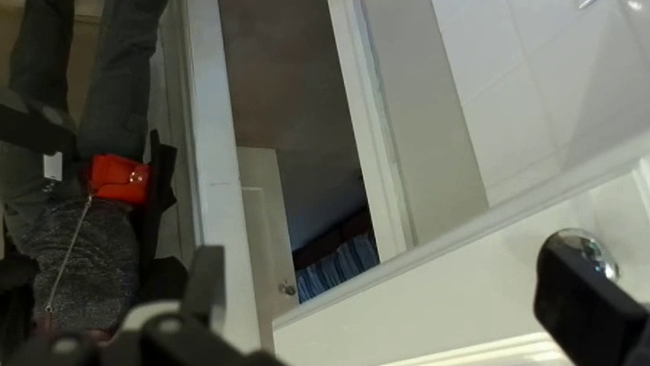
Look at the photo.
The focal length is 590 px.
From the camera's viewpoint, the closer of pixel x=293, y=284 and pixel x=350, y=226 is pixel x=293, y=284.
In this photo, of pixel x=594, y=364 and pixel x=158, y=332, the one closer to the camera is pixel x=158, y=332.
The z-distance from the camera to pixel x=350, y=180 is 4.48 m.
The distance from the camera to pixel x=263, y=232 is 3.35 m.
The camera is separated from pixel x=237, y=318 by 1.68 m.
Pixel x=350, y=180 and pixel x=237, y=318 are 2.86 m apart.
